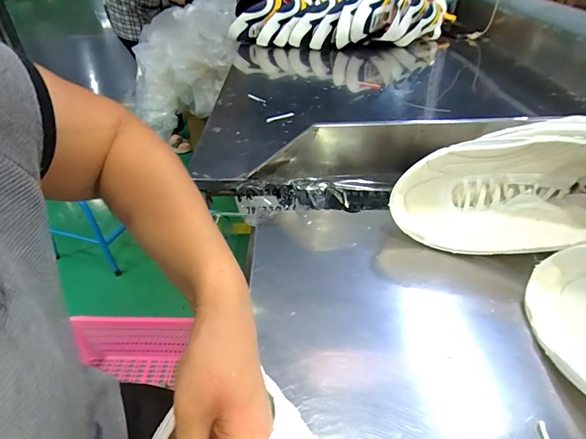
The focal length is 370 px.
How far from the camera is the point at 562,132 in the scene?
433mm

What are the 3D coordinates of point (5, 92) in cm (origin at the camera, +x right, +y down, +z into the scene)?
(-18.4, -8.1, 22.3)

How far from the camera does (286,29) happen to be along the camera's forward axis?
1.24 m

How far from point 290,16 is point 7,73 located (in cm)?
115.0

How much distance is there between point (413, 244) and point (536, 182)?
0.17m

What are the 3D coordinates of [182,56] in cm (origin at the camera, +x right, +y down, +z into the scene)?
(-49.3, -72.4, 160.8)

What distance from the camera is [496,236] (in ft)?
1.55

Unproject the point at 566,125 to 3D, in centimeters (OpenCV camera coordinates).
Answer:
(32.2, -11.0, 45.9)

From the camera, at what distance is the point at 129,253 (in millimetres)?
1633

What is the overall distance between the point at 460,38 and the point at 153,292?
1.56m

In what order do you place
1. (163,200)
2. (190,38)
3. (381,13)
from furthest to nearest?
(190,38)
(381,13)
(163,200)

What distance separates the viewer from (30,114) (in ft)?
0.79

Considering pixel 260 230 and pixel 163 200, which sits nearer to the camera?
pixel 163 200

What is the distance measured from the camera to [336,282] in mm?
439

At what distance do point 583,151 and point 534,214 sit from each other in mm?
87

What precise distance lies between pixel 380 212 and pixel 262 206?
0.18m

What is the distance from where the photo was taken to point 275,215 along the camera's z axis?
54.7 cm

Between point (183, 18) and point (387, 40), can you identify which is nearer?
point (387, 40)

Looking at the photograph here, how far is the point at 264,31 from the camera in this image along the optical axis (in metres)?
1.21

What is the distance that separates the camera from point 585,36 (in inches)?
42.51

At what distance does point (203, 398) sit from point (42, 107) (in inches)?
8.86

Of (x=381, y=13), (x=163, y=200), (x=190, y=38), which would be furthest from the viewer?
(x=190, y=38)

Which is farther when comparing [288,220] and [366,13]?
[366,13]
